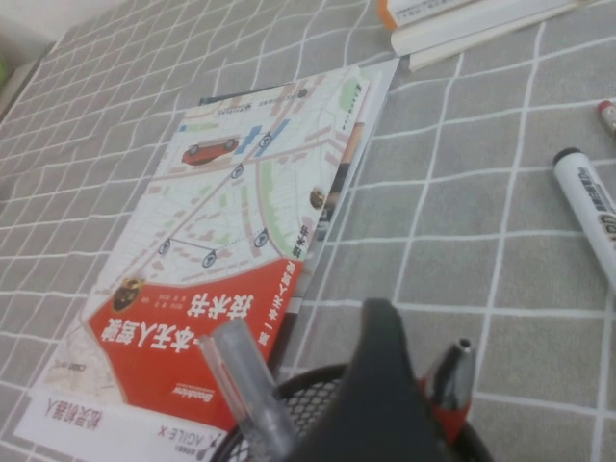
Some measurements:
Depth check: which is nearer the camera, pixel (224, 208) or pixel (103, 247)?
pixel (224, 208)

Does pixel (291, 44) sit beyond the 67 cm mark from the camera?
no

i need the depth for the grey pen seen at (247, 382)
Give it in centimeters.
14.7 cm

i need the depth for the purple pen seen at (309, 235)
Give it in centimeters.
purple pen not found

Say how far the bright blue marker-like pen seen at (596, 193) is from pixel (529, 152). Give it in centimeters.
not in this picture

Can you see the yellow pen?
no

